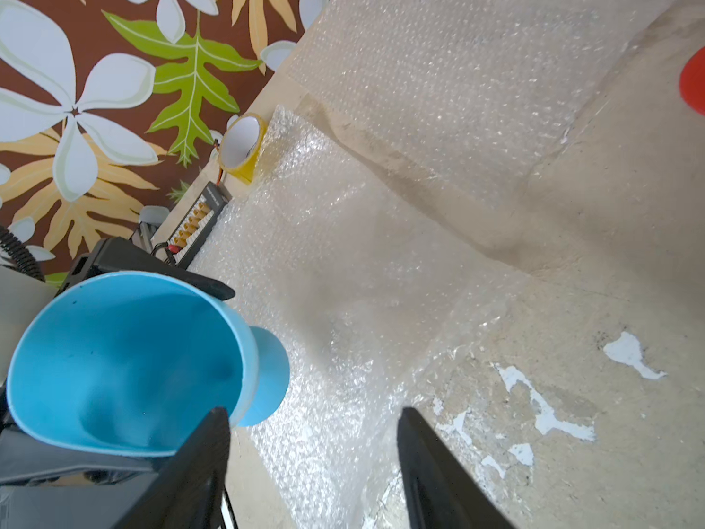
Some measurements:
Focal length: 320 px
Is the yellowish tape roll closer to the image's right edge than to its left edge? no
Suppose the robot wants the yellowish tape roll dead centre in its view. Should it rotate the camera left or right? left
